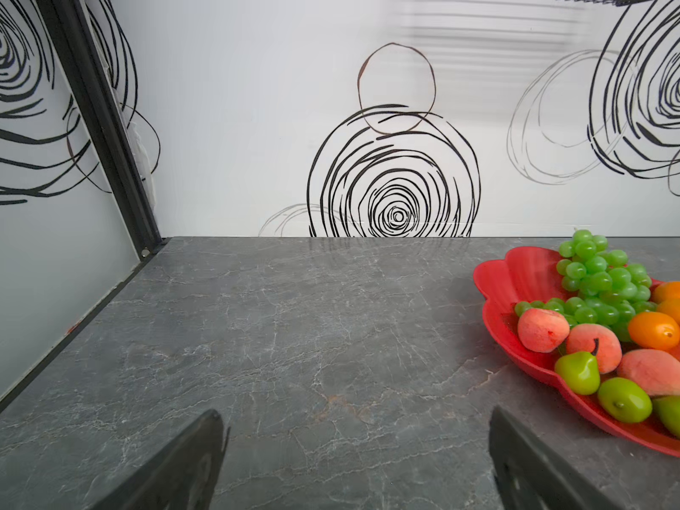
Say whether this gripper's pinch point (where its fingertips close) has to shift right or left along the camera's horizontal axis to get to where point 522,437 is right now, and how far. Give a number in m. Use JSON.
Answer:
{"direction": "right", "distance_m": 0.043}

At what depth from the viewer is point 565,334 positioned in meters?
0.257

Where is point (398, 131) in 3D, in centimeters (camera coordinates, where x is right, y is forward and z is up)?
(9.8, 46.6, 19.0)

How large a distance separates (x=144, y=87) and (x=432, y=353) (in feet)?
1.719

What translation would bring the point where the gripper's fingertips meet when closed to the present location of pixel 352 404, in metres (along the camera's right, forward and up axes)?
(0.005, 0.145, -0.067)

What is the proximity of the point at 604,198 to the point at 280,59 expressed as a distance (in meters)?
0.611

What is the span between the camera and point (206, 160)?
0.482m

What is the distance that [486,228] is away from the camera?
0.534 metres

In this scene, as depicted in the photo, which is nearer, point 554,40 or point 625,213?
point 554,40

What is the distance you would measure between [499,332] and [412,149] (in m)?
0.323

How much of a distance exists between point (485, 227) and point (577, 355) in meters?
0.331

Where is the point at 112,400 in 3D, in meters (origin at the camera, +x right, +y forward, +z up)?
(-0.188, 0.247, -0.114)

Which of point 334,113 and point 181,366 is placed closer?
point 181,366

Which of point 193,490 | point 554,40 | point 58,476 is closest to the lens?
point 193,490

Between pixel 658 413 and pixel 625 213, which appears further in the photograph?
pixel 625 213

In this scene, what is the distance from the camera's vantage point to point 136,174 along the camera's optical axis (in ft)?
1.525

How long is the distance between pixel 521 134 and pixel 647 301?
0.298 m

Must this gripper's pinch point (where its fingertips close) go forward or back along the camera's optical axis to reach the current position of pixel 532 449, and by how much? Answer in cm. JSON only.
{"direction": "back", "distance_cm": 2.5}

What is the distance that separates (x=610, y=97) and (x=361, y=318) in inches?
20.70

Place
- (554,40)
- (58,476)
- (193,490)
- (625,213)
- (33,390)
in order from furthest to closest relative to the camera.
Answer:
(625,213) > (554,40) > (33,390) > (58,476) > (193,490)

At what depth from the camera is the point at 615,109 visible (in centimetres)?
44.4

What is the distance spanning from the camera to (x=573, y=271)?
0.307m

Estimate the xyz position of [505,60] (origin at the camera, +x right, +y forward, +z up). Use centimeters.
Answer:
(25.1, 41.9, 27.5)

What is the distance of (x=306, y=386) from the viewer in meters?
0.255

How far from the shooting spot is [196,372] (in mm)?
269

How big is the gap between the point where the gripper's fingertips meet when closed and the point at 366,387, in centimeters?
17.0

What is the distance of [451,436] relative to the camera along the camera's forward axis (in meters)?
0.217
